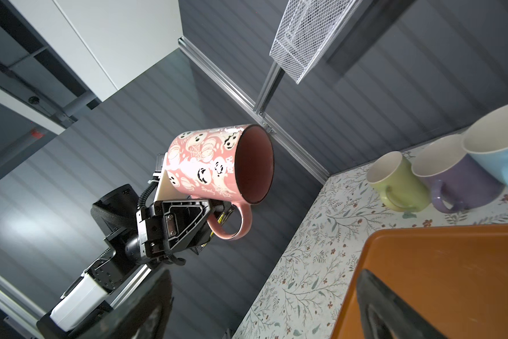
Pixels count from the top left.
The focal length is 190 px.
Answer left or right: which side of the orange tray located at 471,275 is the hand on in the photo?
left
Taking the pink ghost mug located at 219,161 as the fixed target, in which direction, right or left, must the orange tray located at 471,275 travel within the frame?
left
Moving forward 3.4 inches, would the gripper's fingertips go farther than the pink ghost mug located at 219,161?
No
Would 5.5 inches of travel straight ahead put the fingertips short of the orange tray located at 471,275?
No
